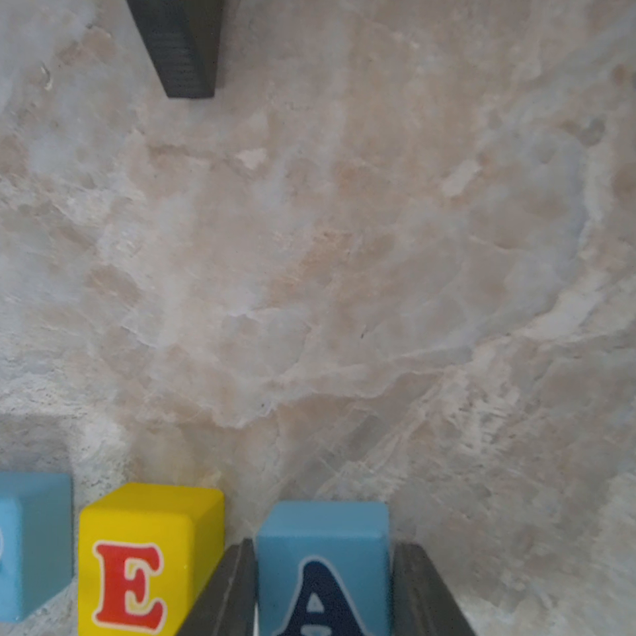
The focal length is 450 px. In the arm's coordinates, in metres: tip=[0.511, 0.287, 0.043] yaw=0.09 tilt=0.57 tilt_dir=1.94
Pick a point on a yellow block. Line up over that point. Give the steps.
Yellow block: at (151, 533)
Going straight down, the gripper lands at: (327, 561)
Offset right in the image ≈ -0.042 m
Offset up in the image ≈ 0.002 m
Image right, in the arm's axes = (cos(yaw), sin(yaw)) = (cos(0.09), sin(0.09)) = (0.996, 0.090)
Image up, in the arm's axes = (-sin(yaw), cos(yaw)) = (-0.090, 0.996)
Move = offset right × image right + offset up × image up = -0.042 × (0.996, 0.090) + 0.002 × (-0.090, 0.996) = (-0.042, -0.002) m
Target = tip + move = (0.511, 0.287) + (-0.042, -0.002) = (0.469, 0.285) m
Length of the move = √((-0.042)² + (-0.002)²) = 0.042 m
Lined up to begin with (within 0.02 m)? 0.042 ≥ 0.02, so no
